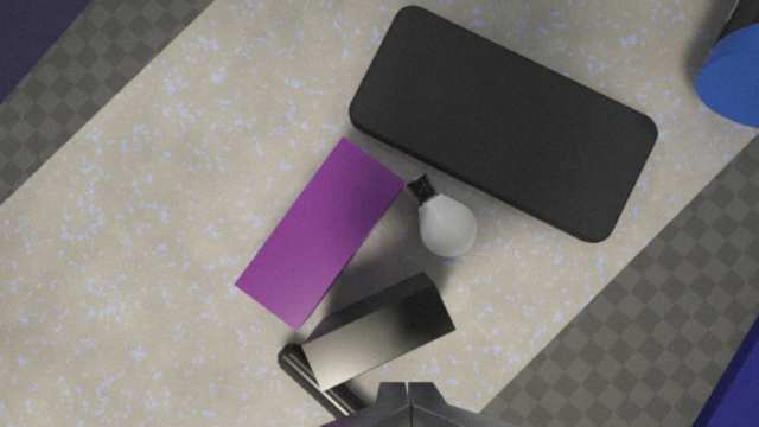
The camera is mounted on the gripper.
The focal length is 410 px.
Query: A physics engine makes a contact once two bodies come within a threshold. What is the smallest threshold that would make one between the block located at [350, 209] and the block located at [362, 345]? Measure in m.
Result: About 0.006m.
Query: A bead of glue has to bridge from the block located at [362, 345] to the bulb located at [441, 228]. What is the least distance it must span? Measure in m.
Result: About 0.012m.
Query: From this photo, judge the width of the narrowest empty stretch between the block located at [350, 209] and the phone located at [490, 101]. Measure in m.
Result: About 0.012m.
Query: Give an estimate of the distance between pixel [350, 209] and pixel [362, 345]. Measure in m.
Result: About 0.064m.
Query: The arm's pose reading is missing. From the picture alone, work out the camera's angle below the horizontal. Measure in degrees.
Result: About 87°.
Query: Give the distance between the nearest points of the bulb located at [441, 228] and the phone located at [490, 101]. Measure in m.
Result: About 0.009m.
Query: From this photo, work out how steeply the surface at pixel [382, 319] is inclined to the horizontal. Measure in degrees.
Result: About 0°.
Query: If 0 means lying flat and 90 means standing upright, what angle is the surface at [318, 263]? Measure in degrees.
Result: About 0°.
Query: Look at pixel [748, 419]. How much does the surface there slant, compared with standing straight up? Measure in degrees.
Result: About 90°.
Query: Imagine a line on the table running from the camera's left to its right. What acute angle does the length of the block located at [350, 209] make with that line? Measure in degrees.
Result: About 54°.
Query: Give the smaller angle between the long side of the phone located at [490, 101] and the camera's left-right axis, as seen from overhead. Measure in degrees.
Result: About 27°.
